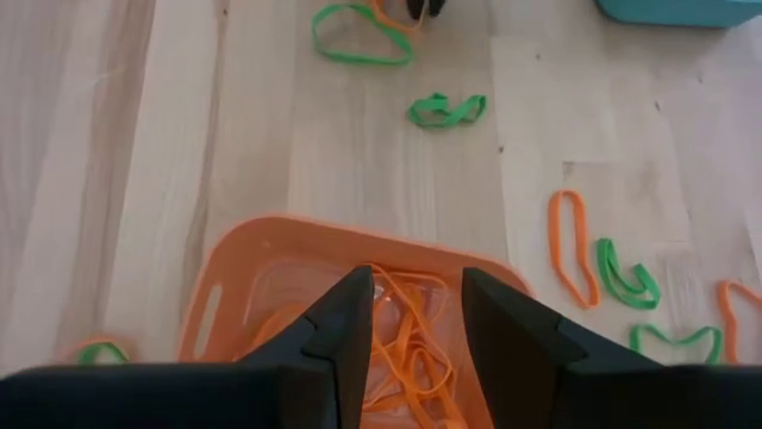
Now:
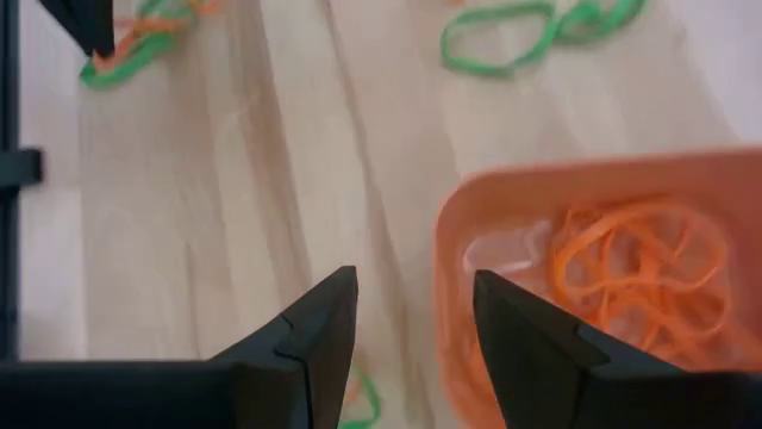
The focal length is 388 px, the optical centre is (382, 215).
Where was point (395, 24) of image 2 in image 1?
[280, 53]
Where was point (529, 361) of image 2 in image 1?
on the gripper
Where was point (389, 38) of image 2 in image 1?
[270, 64]
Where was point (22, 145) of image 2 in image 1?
out of view
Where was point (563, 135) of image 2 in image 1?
[384, 199]
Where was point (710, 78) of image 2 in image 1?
[507, 190]
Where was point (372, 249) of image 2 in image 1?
[182, 250]
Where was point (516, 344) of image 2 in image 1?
on the gripper
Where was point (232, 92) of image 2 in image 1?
[98, 57]
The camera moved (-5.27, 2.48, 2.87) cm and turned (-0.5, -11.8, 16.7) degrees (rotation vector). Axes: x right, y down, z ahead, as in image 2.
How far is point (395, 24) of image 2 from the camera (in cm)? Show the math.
In image 1: (280, 53)
Lens distortion: small
With the camera's turn undone = (280, 53) rotated by (0.5, 11.8, -16.7) degrees = (320, 80)
Parallax in x = 320 - 395 = -75 px
Pixels from centre = 320 - 382 = -62 px
Depth = (focal length * move right - pixels from centre * move ahead) / parallax = (388 * (-5.27) - (-62) * 2.87) / (-75) = (-2044.76 - (-177.94)) / (-75) = -1866.82 / (-75) = 24.9 cm
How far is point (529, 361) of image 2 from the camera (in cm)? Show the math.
In image 1: it moves with the camera, so can't triangulate
Depth ~ 7.5 cm
